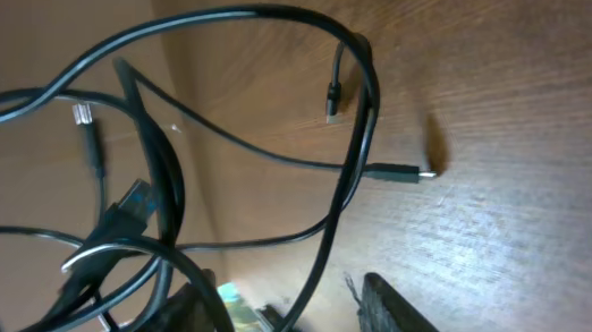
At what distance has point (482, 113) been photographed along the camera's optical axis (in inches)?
5.94

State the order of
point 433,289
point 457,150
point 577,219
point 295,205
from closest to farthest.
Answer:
point 577,219, point 457,150, point 433,289, point 295,205

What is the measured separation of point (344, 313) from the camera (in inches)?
13.02

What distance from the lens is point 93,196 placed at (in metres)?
0.78

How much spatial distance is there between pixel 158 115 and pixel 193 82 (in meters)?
0.25

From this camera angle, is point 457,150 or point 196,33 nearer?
point 457,150

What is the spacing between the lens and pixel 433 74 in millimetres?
167

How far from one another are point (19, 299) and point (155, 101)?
48.0 centimetres

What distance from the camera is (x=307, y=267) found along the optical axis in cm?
37.8

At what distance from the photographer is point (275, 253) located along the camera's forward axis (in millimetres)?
471

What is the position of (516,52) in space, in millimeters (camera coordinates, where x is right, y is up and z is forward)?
(80, 41, 132)

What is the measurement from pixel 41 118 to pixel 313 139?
700mm

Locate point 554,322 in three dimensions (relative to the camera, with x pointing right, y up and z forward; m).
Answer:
(0.103, -0.062, 0.148)

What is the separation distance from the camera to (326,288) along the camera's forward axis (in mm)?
351

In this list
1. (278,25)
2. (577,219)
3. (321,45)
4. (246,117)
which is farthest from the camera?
(246,117)

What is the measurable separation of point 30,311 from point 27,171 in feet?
0.89

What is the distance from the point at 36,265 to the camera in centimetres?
72.3

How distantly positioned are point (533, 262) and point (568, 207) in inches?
1.18

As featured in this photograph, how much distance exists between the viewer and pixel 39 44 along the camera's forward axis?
73.6cm

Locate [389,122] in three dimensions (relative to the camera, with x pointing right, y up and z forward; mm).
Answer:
(52, 24, 204)

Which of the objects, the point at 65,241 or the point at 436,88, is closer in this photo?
the point at 436,88

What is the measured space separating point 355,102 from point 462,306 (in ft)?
0.42

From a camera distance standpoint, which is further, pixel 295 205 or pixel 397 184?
pixel 295 205
